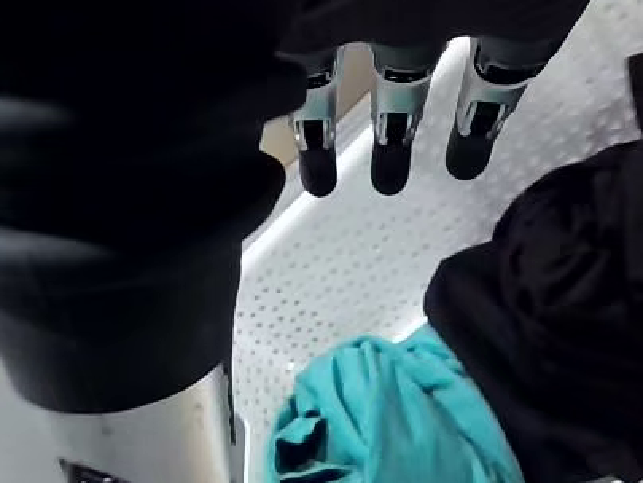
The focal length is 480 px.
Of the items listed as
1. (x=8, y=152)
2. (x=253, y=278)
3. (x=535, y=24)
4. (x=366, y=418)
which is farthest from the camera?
(x=253, y=278)

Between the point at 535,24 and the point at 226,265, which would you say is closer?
the point at 226,265

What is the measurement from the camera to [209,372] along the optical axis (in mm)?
58

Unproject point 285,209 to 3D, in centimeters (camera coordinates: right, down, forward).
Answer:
(-2.1, -1.9, 29.7)

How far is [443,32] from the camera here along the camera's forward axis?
0.254 ft

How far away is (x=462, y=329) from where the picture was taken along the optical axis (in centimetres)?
25.7

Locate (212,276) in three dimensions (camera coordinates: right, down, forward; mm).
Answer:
(-12, 4, 54)

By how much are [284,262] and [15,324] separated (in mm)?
259

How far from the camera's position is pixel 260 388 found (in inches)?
12.93

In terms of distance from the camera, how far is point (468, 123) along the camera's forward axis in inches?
6.11

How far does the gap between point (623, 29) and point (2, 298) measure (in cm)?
27.9

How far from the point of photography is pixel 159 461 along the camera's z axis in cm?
5.6

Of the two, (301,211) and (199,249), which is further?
(301,211)

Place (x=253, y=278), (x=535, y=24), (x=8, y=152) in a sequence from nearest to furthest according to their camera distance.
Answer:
(x=8, y=152) < (x=535, y=24) < (x=253, y=278)

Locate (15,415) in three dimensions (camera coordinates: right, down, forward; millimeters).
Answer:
(-263, 150, 414)

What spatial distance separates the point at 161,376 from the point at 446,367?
0.23m

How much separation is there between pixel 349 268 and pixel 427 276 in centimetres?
5.0

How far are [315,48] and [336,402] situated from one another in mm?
229

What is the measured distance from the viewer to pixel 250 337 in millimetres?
324

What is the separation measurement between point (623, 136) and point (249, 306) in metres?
0.24

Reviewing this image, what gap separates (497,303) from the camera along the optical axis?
24.2 centimetres

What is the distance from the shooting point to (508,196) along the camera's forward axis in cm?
28.3
